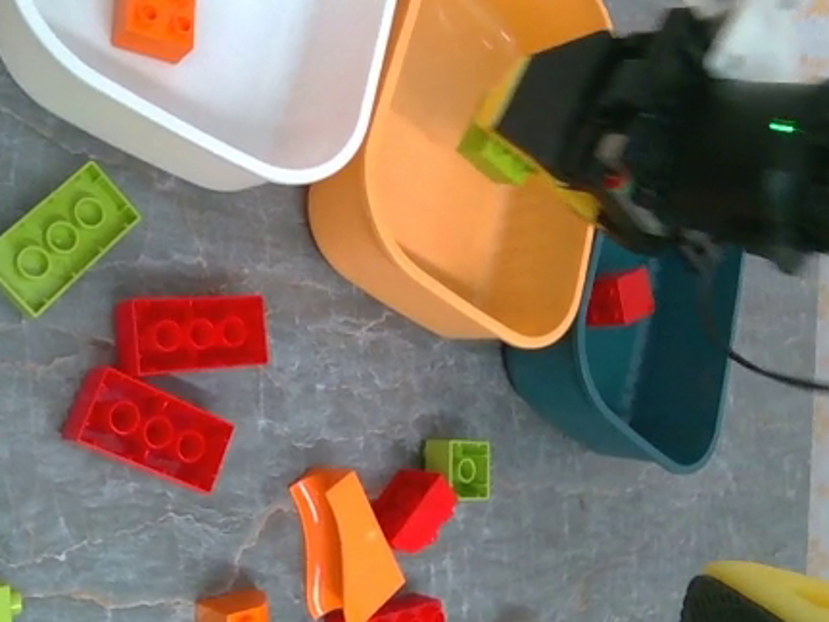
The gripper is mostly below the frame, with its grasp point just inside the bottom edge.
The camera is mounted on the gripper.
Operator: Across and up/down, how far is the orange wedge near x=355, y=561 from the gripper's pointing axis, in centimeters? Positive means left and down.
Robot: (-1.8, 18.1)
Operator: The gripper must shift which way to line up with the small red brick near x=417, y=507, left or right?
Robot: right
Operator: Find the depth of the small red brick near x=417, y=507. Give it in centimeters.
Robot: 37.4
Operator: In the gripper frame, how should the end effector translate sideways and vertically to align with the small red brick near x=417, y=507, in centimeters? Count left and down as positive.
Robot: (-5.0, 17.6)
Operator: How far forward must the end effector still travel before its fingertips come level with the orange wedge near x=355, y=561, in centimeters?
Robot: 19.5
